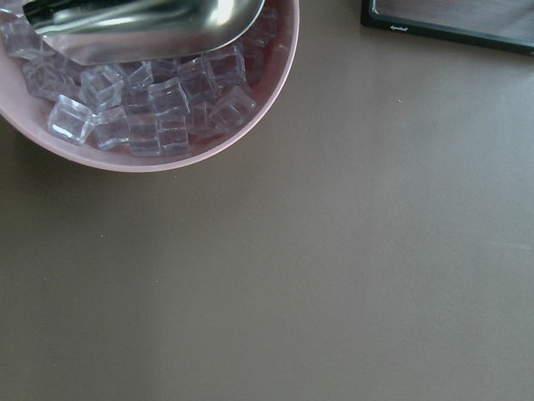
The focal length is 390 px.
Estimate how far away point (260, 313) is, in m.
0.331
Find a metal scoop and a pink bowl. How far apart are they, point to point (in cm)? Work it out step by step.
Metal scoop: at (93, 31), depth ≈ 23.3 cm
Pink bowl: at (27, 112), depth ≈ 23.8 cm
Offset in the image plane ≈ 6.5 cm
Depth offset = 23.8 - 23.3 = 0.5 cm
Total distance = sqrt(offset in the image plane^2 + depth offset^2) = sqrt(6.5^2 + 0.5^2) = 6.5 cm
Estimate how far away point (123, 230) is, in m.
0.316
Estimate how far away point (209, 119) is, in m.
0.272
